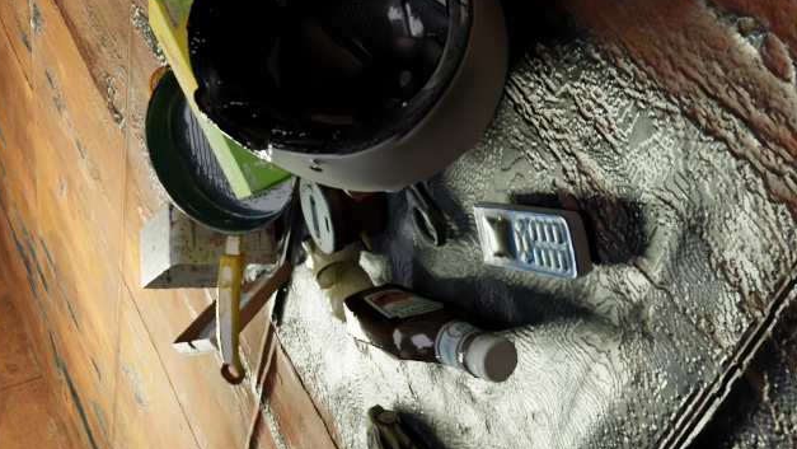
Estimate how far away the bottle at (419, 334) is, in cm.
99.0
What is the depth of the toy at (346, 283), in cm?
113.8
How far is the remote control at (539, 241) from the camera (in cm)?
87.2
